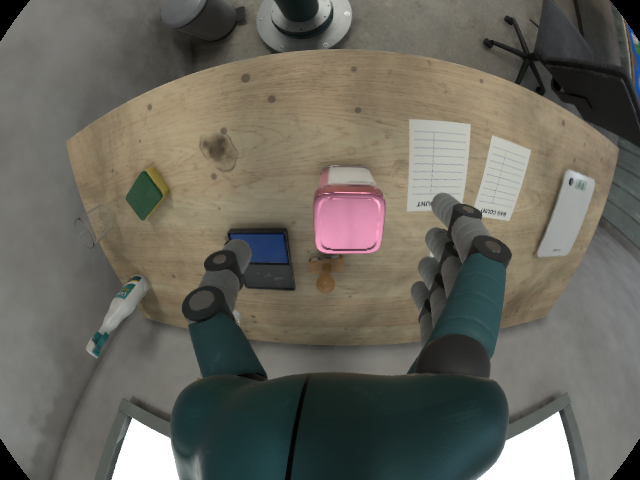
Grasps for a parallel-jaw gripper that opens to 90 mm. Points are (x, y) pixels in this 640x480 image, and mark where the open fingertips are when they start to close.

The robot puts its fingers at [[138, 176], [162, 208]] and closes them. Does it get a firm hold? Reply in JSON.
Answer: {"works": true}

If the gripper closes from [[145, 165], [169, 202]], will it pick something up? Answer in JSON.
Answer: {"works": true}

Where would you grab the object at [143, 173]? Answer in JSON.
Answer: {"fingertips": [[143, 168], [170, 200]]}

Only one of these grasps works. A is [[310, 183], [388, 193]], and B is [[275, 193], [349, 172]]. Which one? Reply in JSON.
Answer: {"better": "A", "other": "slips"}

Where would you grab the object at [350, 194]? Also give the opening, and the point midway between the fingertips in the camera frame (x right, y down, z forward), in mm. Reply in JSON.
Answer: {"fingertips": [[309, 205], [384, 191]], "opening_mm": 90, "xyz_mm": [31, -48, 256]}

